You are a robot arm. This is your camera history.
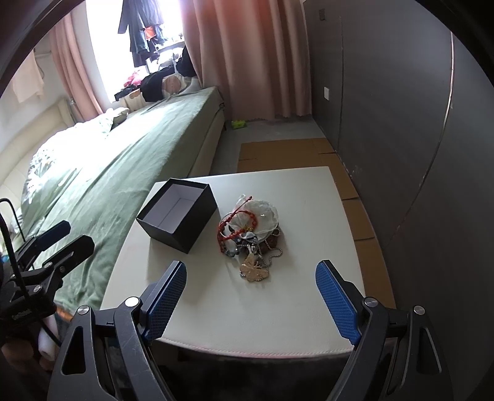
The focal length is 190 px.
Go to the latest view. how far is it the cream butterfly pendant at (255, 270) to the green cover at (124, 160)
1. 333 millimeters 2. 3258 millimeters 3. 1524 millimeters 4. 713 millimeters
4. 713 millimeters
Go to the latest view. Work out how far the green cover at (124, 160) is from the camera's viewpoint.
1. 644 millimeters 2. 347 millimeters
1. 644 millimeters
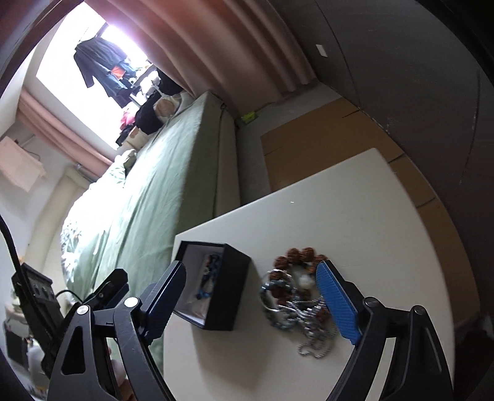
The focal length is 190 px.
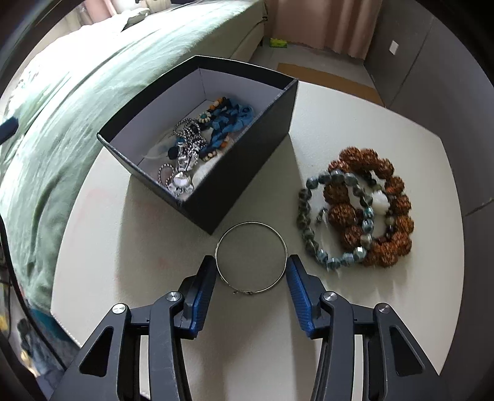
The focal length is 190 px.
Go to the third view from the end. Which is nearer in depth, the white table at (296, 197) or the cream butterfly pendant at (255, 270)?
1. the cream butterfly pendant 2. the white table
1. the cream butterfly pendant
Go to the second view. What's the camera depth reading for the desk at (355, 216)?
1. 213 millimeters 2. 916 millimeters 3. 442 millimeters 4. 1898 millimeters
1. 213 millimeters
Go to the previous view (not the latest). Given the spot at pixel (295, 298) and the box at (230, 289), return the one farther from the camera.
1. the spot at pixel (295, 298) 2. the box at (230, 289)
2. the box at (230, 289)
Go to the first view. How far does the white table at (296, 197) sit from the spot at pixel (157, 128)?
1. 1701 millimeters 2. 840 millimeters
2. 840 millimeters
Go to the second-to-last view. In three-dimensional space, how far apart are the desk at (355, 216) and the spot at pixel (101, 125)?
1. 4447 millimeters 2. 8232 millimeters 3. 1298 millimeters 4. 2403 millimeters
4. 2403 millimeters
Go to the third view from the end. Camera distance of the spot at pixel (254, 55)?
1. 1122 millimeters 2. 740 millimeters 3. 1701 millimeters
1. 1122 millimeters
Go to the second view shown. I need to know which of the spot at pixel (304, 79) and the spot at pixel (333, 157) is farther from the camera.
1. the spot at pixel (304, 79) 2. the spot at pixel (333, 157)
1. the spot at pixel (304, 79)
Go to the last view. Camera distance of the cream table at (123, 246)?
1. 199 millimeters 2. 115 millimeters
2. 115 millimeters
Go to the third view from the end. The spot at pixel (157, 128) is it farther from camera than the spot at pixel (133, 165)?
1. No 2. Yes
2. Yes
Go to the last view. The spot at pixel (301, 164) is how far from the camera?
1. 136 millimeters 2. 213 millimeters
1. 136 millimeters
